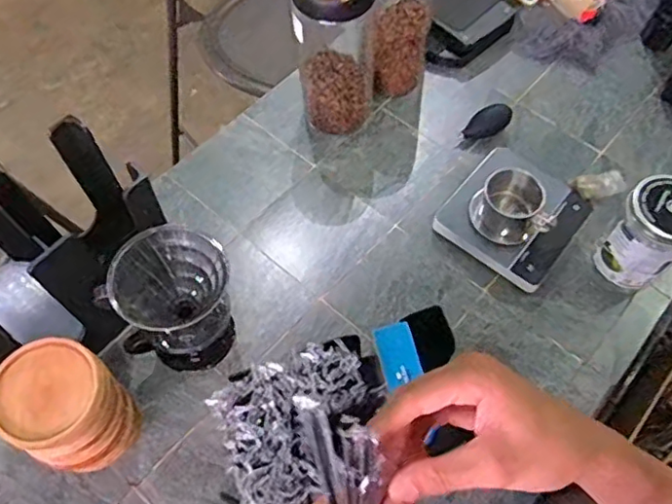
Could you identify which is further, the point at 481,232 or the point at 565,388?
the point at 481,232

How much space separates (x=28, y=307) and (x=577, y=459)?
556mm

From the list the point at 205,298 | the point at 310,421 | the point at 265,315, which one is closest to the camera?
the point at 310,421

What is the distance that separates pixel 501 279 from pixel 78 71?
6.593 feet

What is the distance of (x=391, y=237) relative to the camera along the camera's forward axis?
80.0cm

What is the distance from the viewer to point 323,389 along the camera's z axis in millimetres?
476

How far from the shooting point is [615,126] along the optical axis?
0.89m

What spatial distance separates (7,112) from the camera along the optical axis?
236.3cm

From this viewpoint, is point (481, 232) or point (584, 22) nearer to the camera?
point (481, 232)

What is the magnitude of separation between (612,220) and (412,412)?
541mm

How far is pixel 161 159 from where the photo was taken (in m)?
2.23

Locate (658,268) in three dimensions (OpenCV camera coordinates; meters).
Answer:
(0.387, 0.019, 0.691)

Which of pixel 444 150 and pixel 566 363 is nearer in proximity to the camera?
pixel 566 363

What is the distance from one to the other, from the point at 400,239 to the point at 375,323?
131 millimetres

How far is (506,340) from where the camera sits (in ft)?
2.37

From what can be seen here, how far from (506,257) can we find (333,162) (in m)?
0.28

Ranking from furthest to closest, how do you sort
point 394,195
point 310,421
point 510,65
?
point 510,65
point 394,195
point 310,421

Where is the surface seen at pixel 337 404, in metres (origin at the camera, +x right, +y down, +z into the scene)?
(0.001, 0.123, 0.472)

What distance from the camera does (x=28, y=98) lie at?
7.684 ft

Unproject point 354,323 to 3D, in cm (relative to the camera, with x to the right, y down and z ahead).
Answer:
(2.4, 9.0, 73.4)

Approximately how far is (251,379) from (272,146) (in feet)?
1.54

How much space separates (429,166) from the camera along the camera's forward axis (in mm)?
853

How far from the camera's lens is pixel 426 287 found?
0.76 m
